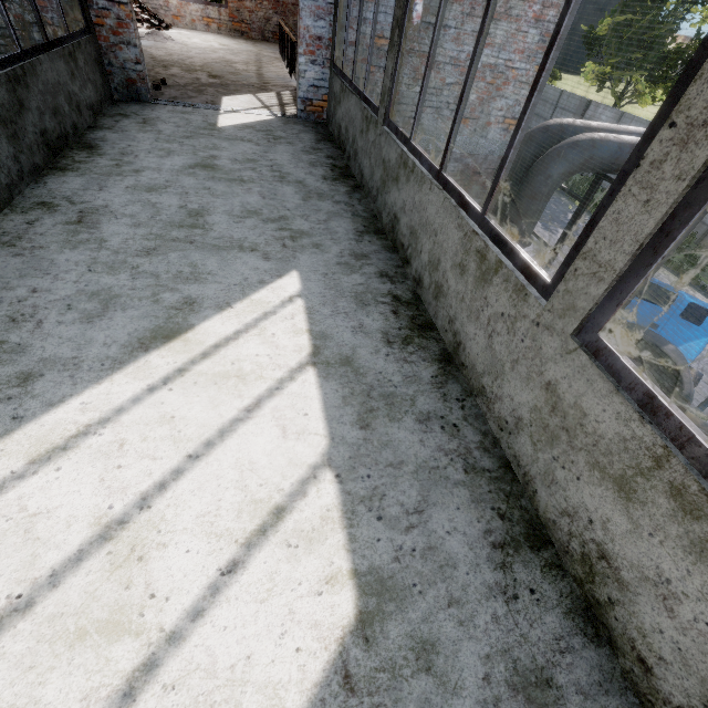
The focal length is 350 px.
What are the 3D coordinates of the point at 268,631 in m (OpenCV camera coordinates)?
(-0.32, 1.05, 1.34)

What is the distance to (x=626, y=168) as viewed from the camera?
1.31 m

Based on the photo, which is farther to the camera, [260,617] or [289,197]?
[289,197]

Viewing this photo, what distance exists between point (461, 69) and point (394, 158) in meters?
4.64

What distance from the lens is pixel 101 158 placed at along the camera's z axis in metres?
4.06

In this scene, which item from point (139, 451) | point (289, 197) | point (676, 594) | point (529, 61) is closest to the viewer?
point (676, 594)

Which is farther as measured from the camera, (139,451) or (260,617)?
(139,451)

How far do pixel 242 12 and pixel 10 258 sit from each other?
49.7 ft

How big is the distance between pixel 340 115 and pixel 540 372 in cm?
538

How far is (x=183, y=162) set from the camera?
4.32 meters

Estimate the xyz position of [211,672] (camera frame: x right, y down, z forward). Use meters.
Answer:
(-0.50, 1.12, 1.24)

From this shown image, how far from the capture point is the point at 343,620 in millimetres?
1396

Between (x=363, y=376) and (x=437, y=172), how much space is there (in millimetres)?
1669

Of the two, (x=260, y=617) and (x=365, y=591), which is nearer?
(x=260, y=617)

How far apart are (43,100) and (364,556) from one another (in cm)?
535

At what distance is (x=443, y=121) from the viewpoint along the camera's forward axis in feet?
22.7

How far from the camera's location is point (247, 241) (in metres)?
3.25

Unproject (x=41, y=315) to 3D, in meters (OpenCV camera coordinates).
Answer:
(-2.01, -0.25, 2.28)

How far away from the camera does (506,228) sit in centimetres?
666

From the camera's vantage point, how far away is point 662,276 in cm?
1478

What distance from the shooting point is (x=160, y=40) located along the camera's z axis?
397 inches

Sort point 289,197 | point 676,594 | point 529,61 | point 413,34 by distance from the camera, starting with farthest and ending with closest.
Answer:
point 529,61, point 413,34, point 289,197, point 676,594

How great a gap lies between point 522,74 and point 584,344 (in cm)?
759
